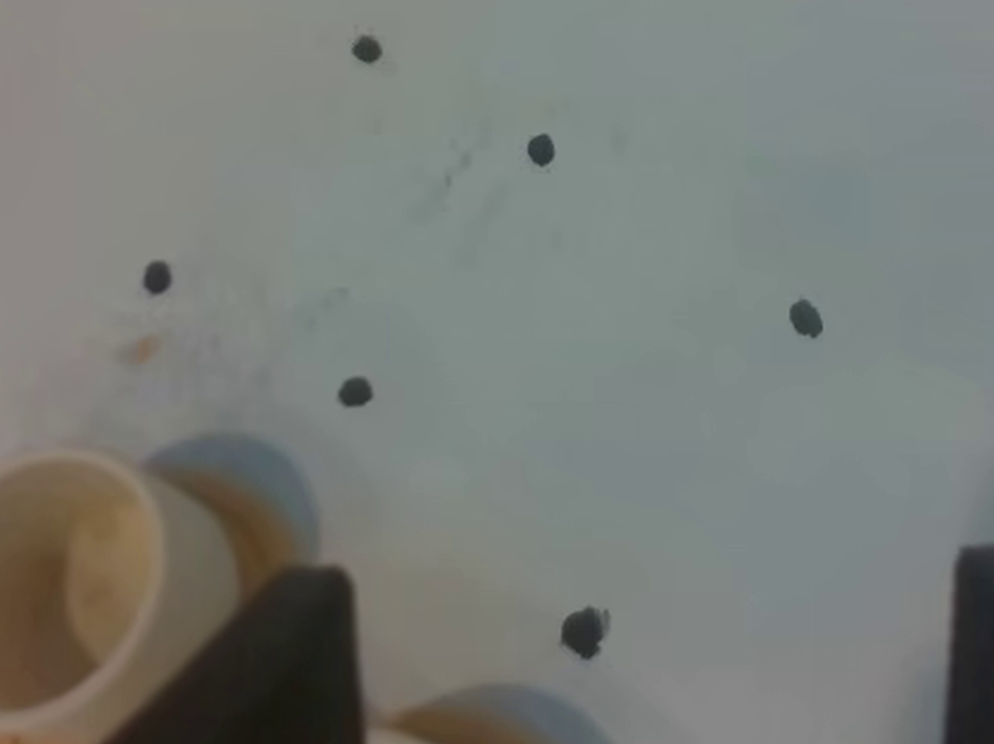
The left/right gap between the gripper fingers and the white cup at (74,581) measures 11.1cm left.
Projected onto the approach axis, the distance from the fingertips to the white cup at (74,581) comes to 17.0cm.
